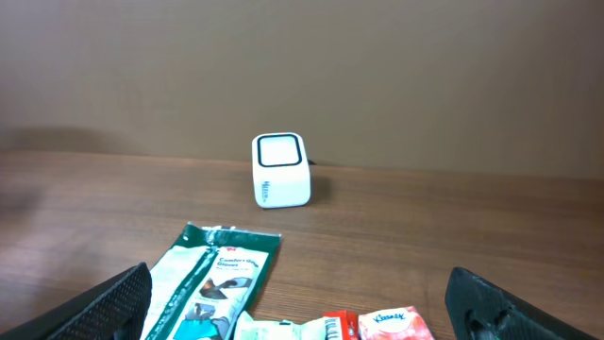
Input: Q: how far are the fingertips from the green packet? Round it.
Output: 0.29 metres
